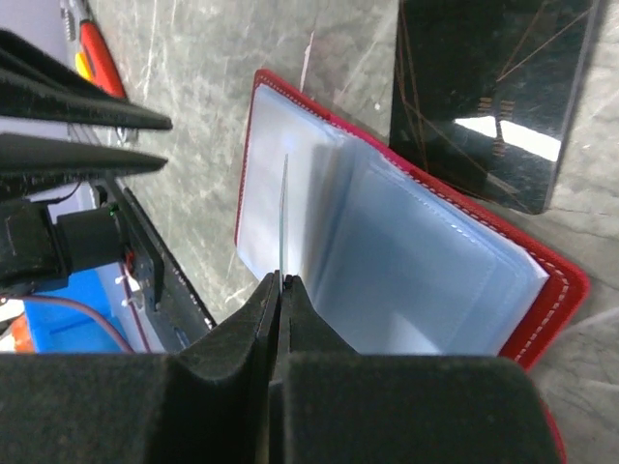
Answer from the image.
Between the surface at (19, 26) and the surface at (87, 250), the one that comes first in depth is the surface at (87, 250).
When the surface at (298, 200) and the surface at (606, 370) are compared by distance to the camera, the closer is the surface at (606, 370).
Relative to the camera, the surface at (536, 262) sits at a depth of 0.110 meters.
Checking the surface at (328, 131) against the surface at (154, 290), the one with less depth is the surface at (328, 131).
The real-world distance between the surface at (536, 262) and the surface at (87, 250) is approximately 0.416 meters.
